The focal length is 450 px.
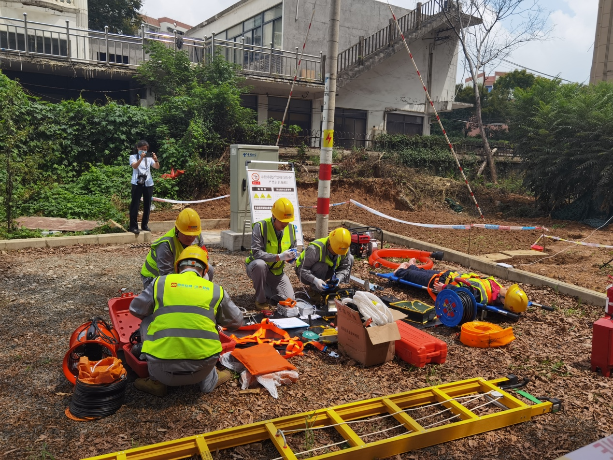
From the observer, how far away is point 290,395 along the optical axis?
12.1ft

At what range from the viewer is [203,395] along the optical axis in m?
3.61

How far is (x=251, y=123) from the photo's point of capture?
15867 millimetres

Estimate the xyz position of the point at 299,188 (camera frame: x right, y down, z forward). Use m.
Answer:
(-0.22, -1.34, 14.47)

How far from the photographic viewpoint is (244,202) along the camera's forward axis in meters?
8.58

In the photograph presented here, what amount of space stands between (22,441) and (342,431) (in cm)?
211

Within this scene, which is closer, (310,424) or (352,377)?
(310,424)

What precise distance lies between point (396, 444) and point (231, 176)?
661 centimetres

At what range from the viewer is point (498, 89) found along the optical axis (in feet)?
127

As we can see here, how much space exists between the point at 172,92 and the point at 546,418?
15558 millimetres

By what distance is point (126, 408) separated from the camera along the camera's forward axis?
134 inches

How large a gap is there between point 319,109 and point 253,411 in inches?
734

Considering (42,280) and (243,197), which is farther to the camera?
(243,197)

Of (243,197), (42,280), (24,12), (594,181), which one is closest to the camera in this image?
(42,280)

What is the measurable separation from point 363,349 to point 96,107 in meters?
13.0

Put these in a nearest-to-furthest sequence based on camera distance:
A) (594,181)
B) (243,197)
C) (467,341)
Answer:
(467,341), (243,197), (594,181)

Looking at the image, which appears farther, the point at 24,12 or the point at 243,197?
the point at 24,12

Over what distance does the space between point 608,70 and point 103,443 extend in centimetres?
2703

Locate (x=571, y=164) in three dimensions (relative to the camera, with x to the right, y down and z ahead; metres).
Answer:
(7.73, -1.91, 13.14)

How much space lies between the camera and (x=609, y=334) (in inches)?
159

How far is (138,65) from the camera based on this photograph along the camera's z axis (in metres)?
16.6

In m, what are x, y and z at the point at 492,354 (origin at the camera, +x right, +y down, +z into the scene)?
(1.90, 1.27, 4.61)

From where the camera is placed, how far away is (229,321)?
3.73 meters
